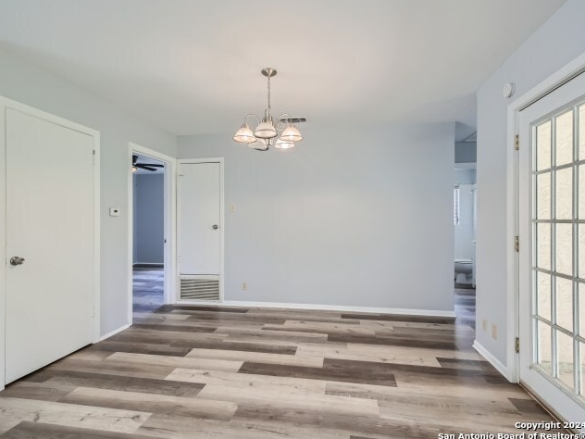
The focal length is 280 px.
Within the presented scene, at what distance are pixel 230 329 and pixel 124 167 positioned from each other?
90.1 inches

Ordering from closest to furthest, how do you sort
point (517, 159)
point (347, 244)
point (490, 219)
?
point (517, 159) → point (490, 219) → point (347, 244)

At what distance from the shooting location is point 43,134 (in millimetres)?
2439

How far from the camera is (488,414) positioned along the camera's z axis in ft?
6.09

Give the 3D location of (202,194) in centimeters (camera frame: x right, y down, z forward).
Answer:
(-139, -38, 438)

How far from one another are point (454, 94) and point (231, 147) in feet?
9.63

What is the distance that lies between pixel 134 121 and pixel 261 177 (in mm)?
1752

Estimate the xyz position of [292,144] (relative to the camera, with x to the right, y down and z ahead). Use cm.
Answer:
(0, -68, 256)

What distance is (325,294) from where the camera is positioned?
4059mm

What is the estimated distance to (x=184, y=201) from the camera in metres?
4.43

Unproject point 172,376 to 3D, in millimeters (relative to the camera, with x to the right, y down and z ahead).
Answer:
(-985, 1289, 2340)

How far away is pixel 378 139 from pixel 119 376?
3.89 m

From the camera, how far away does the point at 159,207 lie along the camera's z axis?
811 centimetres

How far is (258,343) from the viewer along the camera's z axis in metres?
2.98

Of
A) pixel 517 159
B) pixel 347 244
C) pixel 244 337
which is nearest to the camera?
pixel 517 159

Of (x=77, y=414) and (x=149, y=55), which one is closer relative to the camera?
(x=77, y=414)

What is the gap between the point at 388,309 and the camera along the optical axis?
3.91m

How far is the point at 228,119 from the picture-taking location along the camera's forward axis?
146 inches

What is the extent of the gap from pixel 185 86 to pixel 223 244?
228 centimetres

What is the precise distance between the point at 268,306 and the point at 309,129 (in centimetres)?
263

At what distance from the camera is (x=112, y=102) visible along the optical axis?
316 centimetres

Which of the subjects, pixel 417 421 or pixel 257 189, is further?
pixel 257 189

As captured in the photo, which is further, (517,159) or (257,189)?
(257,189)
